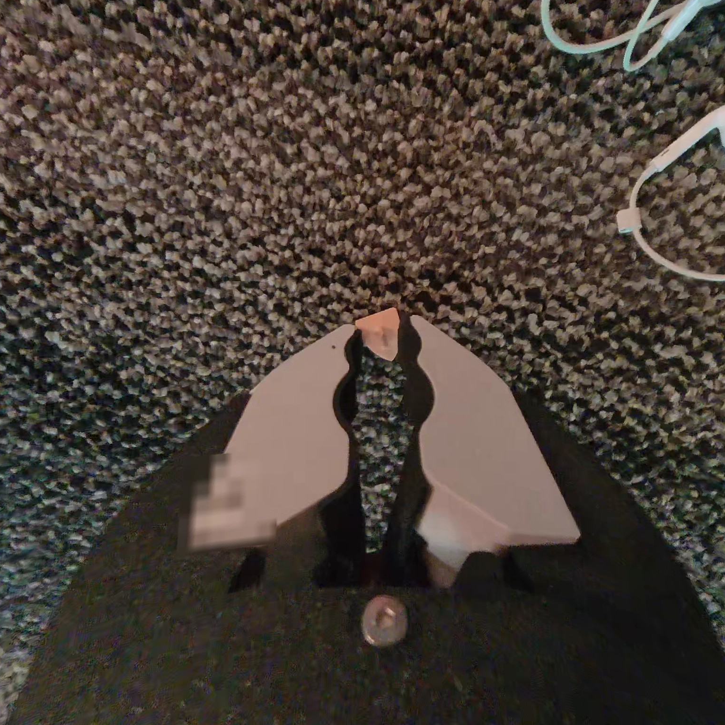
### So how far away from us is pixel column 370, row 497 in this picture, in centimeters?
16.1

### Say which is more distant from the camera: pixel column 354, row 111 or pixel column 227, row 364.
pixel column 227, row 364

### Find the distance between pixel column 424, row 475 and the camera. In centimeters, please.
7.3

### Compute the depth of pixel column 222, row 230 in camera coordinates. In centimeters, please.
14.4

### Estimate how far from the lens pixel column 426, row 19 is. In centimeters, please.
12.5

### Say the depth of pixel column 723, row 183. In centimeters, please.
12.7

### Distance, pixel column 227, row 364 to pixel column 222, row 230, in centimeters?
5.1

